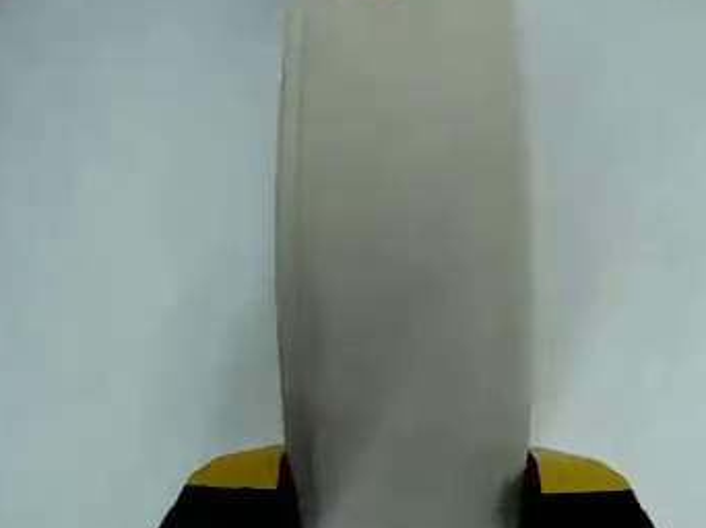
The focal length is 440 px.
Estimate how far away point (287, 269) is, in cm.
9.6
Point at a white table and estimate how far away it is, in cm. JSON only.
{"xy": [69, 192], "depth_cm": 13.3}
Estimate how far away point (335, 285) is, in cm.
9.5
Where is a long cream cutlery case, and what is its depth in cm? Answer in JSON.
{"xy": [409, 250], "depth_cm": 9.7}
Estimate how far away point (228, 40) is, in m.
0.143
